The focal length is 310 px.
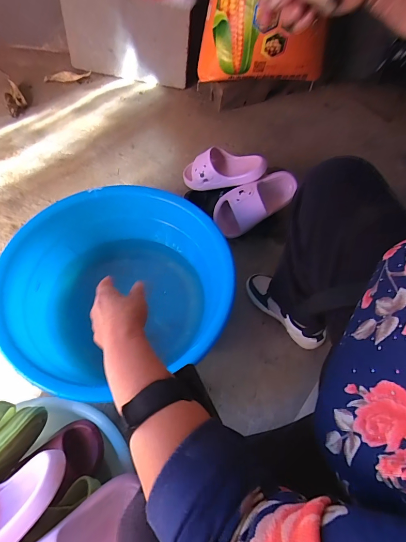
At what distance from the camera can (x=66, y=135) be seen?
106.5 cm

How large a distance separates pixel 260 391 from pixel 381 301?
1.495 feet

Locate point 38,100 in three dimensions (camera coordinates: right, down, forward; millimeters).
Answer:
(-583, -606, 1117)

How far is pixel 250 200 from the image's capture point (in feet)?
2.56

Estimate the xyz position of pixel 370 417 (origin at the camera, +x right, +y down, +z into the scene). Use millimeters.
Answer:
(126, 110, 237)

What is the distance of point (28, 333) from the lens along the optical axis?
0.58m

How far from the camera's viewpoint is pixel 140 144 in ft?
3.44

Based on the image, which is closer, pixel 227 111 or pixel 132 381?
pixel 132 381

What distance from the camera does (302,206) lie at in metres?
0.49

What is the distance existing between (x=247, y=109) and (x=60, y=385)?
3.770 ft

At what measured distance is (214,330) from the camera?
555 millimetres

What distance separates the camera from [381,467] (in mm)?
203

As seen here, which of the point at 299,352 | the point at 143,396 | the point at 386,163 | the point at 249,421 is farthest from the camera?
the point at 386,163

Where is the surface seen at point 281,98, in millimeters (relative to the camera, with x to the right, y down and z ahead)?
(324, -716, 1303)

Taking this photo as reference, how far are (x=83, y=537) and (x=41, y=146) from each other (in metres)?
1.04

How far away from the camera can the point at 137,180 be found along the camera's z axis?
984mm

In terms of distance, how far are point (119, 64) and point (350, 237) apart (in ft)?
3.79

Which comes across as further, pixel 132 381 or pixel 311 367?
pixel 311 367

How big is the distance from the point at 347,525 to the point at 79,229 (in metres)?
0.71

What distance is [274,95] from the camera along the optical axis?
4.209 feet

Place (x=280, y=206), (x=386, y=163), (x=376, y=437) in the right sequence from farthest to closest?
(x=386, y=163) > (x=280, y=206) > (x=376, y=437)

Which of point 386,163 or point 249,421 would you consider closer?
point 249,421

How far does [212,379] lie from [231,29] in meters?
1.04
